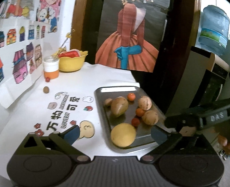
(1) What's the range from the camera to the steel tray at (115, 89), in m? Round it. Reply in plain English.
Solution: Maybe 0.48m.
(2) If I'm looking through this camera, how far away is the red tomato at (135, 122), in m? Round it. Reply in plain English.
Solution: 0.31m.
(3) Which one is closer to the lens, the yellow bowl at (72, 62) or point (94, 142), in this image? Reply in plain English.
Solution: That's point (94, 142).
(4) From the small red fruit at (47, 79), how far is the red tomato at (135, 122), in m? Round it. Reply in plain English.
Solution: ~0.44m
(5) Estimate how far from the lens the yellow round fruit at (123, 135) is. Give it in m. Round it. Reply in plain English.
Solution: 0.23m or so.
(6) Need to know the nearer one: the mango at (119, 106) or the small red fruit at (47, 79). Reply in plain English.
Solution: It looks like the mango is nearer.
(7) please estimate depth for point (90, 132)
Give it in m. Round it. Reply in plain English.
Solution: The depth is 0.28m.
